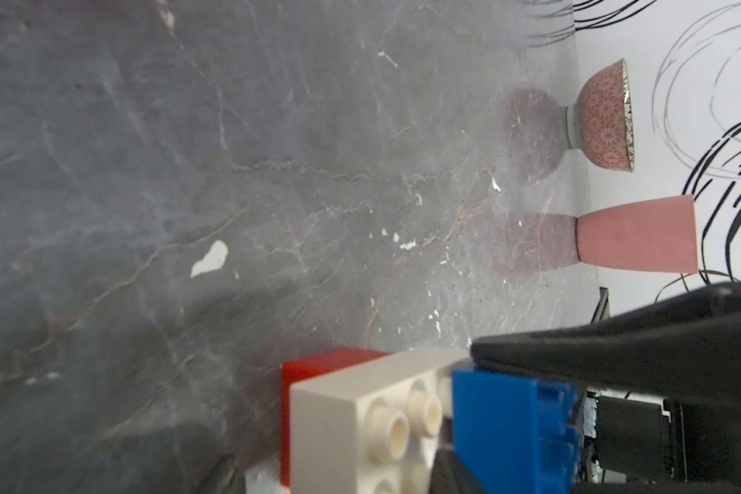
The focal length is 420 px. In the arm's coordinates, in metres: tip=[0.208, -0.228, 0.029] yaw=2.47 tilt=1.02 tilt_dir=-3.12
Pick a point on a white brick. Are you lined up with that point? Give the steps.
White brick: at (342, 452)
Going straight down, the gripper lands at: (333, 465)
Error right in the image ≈ -0.010 m (measured parallel to the ground, though from here the point appears right of the landing spot)
Error up in the image ≈ 0.008 m
Image right, in the arm's axes = (cos(yaw), sin(yaw)) = (cos(2.47), sin(2.47)) = (-0.783, 0.622)
Image up, in the arm's axes = (-sin(yaw), cos(yaw)) = (-0.622, -0.783)
Move = error right · image right + error up · image up = -0.010 · (-0.783, 0.622) + 0.008 · (-0.622, -0.783) = (0.003, -0.012) m
New position = tip + move = (0.208, -0.228) + (0.003, -0.012) = (0.211, -0.240) m
Length of the move = √(0.003² + (-0.012)²) = 0.012 m
Lined up (within 0.02 m)? 0.012 < 0.02, so yes
